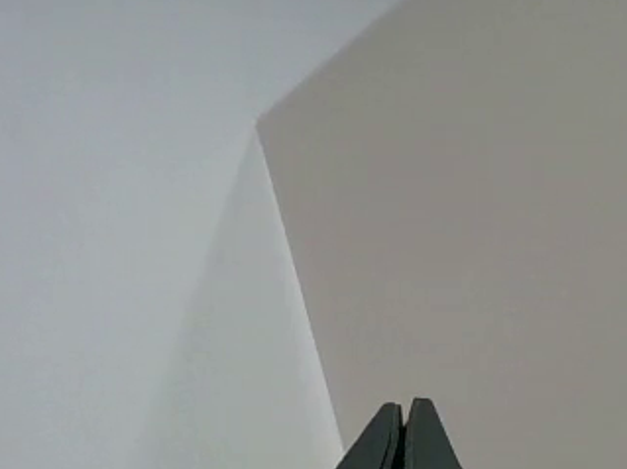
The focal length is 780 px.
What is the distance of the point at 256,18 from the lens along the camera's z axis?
95.9 centimetres

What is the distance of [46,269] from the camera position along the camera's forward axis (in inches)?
30.09

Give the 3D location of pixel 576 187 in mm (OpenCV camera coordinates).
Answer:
(208, -38, 598)

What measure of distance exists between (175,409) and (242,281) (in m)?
0.156

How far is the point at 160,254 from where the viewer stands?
823 millimetres

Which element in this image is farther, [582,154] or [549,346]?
[549,346]

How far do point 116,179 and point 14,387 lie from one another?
227 millimetres

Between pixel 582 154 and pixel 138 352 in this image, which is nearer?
pixel 582 154

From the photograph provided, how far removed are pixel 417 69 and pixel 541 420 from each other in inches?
13.40

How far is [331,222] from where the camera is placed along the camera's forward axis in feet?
2.832

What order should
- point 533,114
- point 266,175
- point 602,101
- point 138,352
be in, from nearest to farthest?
point 602,101 → point 533,114 → point 138,352 → point 266,175

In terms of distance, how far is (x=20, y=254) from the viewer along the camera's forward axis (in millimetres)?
756

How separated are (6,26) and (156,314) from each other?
1.007 feet

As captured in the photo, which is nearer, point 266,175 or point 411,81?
point 411,81

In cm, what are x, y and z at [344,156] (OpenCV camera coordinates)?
(3.5, -8.1, 82.5)

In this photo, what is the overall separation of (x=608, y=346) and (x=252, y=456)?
397mm

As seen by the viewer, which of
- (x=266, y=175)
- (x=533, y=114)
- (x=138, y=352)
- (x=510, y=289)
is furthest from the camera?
(x=266, y=175)

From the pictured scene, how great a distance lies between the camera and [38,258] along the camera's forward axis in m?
0.763

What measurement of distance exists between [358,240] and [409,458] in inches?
28.35

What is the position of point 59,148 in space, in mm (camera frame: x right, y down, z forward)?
(-241, -81, 803)

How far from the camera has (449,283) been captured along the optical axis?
734 millimetres

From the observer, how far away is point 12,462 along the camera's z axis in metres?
0.703

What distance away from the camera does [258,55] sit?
94.7 centimetres
